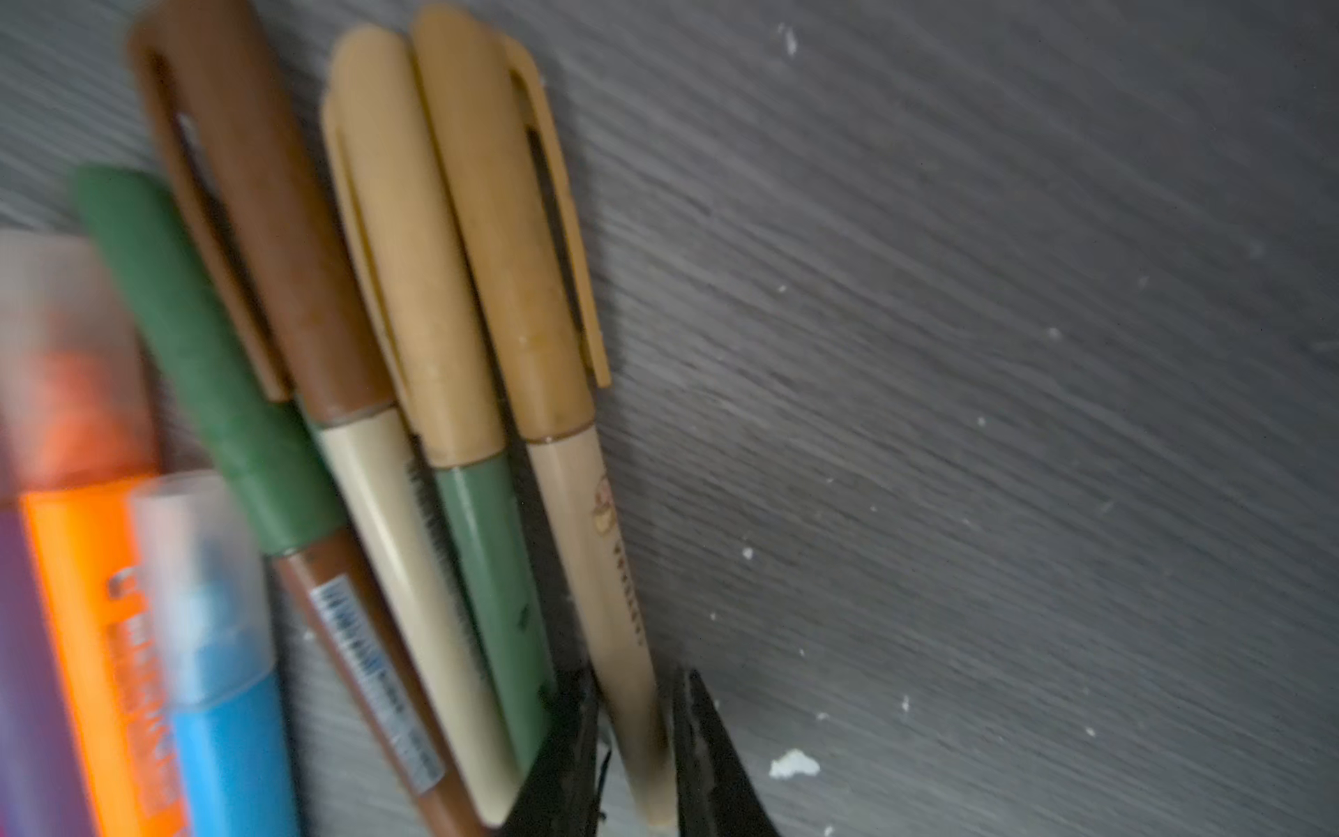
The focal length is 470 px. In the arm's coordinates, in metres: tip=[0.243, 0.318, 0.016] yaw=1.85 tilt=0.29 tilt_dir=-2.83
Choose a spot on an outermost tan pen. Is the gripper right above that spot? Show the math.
Outermost tan pen: at (608, 580)
Spot straight below the gripper: (636, 678)
Error right in the picture ≈ -0.005 m
Error up in the picture ≈ 0.026 m
Picture right, in the arm's axes = (cos(yaw), sin(yaw)) = (cos(1.85), sin(1.85)) = (-0.276, 0.961)
Picture up, in the arm's axes = (-sin(yaw), cos(yaw)) = (-0.961, -0.276)
Move = error right × picture right + error up × picture up = -0.005 × (-0.276, 0.961) + 0.026 × (-0.961, -0.276) = (-0.024, -0.012) m
Goal = tip + move = (0.243, 0.318) + (-0.024, -0.012) = (0.219, 0.306) m
Length of the move = √((-0.024)² + (-0.012)²) = 0.027 m
Lined up (within 0.02 m)? 0.027 ≥ 0.02, so no
